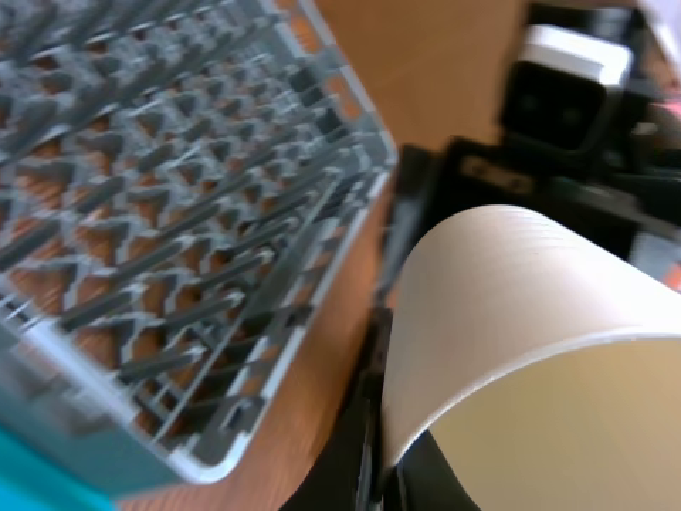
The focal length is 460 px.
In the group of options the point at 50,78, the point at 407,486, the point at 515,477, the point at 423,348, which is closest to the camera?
the point at 407,486

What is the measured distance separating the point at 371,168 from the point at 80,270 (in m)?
0.412

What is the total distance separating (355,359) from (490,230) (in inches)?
19.12

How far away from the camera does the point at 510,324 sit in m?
0.071

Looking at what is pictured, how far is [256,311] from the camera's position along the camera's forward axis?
1.400 ft

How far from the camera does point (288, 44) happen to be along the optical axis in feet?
1.970

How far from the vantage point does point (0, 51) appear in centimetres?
33.6

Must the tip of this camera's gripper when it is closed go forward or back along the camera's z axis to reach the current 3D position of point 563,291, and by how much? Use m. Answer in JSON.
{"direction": "back", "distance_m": 0.019}

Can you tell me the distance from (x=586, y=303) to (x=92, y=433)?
0.267 meters

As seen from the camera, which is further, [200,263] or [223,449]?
[200,263]

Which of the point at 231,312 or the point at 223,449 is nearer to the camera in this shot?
the point at 223,449

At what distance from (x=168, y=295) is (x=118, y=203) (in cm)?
8.2

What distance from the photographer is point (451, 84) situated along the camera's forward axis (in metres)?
0.887

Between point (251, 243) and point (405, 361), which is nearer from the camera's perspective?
point (405, 361)

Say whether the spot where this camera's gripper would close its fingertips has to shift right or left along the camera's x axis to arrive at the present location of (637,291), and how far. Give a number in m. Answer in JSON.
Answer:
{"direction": "right", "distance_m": 0.043}

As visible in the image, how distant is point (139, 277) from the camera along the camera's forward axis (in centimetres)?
37.0

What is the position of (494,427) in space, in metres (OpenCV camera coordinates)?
(0.042, 0.047, 0.121)

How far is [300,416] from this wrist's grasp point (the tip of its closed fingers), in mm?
407

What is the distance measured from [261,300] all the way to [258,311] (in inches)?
0.76

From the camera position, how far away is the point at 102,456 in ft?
0.885

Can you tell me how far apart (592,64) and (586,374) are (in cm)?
12.7

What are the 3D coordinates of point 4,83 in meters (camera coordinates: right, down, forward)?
(-0.230, -0.119, 0.338)

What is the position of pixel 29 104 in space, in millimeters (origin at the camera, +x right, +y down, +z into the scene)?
(-220, -107, 347)

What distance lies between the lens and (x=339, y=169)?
63.9 cm

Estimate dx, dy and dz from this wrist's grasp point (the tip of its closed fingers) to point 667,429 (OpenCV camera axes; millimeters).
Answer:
(65, 5, 1)

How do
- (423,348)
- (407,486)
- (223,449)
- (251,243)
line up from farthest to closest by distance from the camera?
1. (251,243)
2. (223,449)
3. (423,348)
4. (407,486)

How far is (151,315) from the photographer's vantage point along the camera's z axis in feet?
1.201
